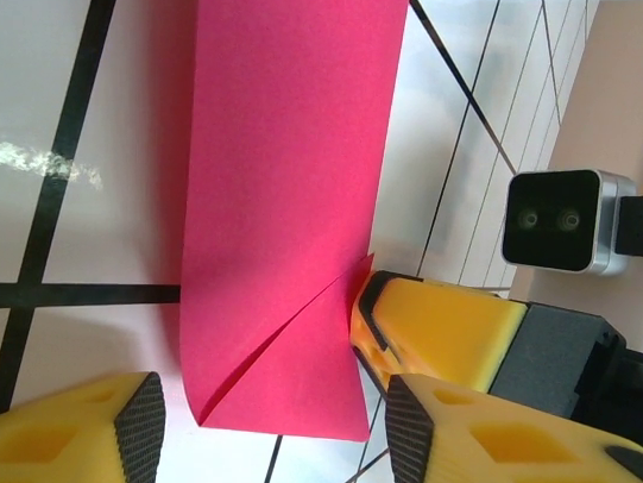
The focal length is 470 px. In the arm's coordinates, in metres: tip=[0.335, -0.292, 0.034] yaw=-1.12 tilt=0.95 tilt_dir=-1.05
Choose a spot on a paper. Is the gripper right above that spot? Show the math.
Paper: pixel (302, 14)
Spot straight below the gripper: (197, 353)
Error right in the picture ≈ 0.037 m
Error up in the picture ≈ 0.070 m
Picture right, in the arm's axes = (cos(yaw), sin(yaw)) = (cos(-1.12), sin(-1.12)) = (0.436, -0.900)
Picture up, in the arm's axes = (-sin(yaw), cos(yaw)) = (0.900, 0.436)
Move = error right · picture right + error up · picture up = 0.037 · (0.436, -0.900) + 0.070 · (0.900, 0.436) = (0.079, -0.003) m
Goal = tip + move = (0.335, -0.292) + (0.079, -0.003) = (0.414, -0.295) m
Distance to move = √(0.079² + (-0.003)²) = 0.079 m
Lined up (within 0.02 m)? 0.079 ≥ 0.02, so no
